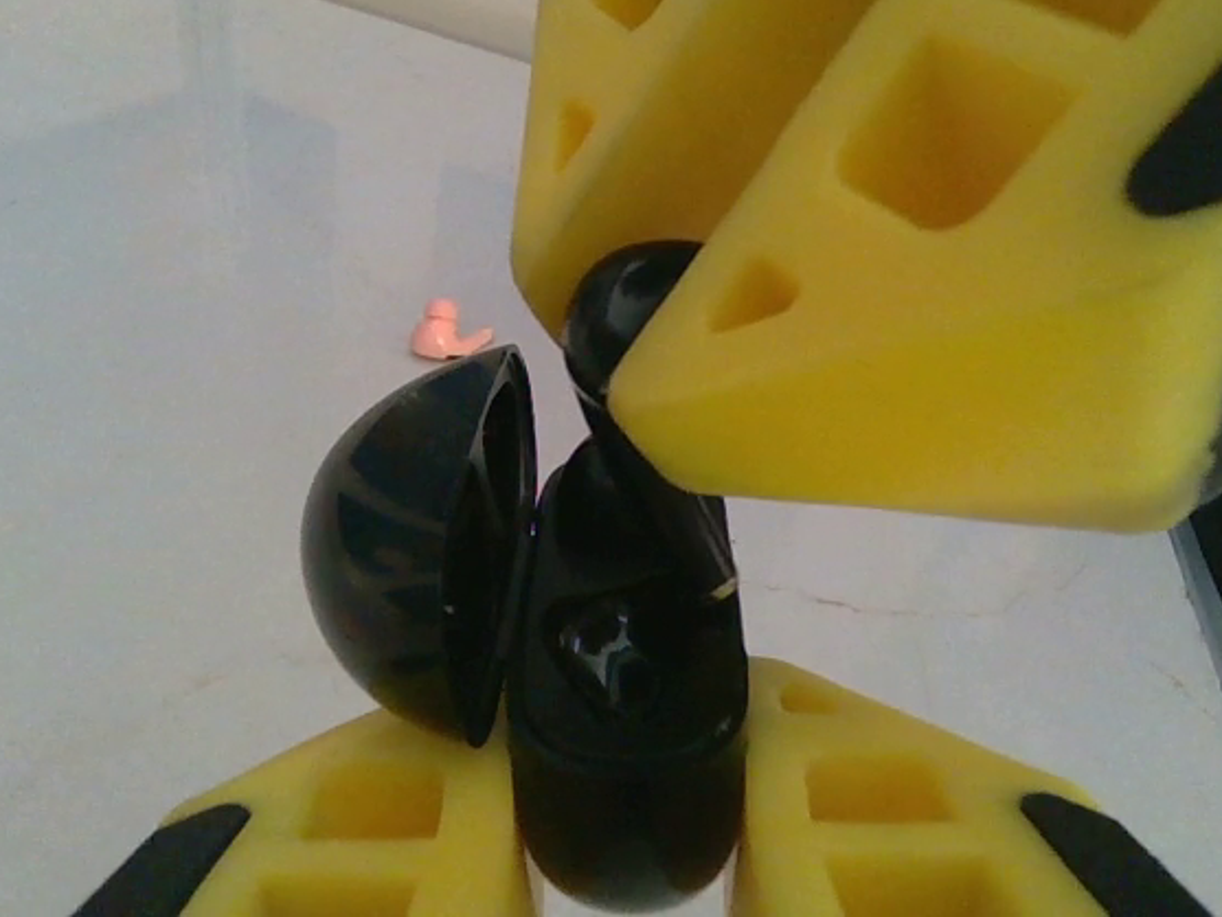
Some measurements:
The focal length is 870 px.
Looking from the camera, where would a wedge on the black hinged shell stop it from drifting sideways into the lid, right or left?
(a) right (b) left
(b) left

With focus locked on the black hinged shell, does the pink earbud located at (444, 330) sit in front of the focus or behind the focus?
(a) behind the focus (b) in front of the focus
(a) behind the focus

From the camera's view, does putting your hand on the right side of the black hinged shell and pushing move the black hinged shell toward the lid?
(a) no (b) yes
(b) yes

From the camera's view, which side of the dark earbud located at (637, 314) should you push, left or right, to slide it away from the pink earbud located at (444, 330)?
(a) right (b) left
(b) left

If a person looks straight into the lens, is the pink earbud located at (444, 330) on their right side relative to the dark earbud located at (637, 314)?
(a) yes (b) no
(a) yes

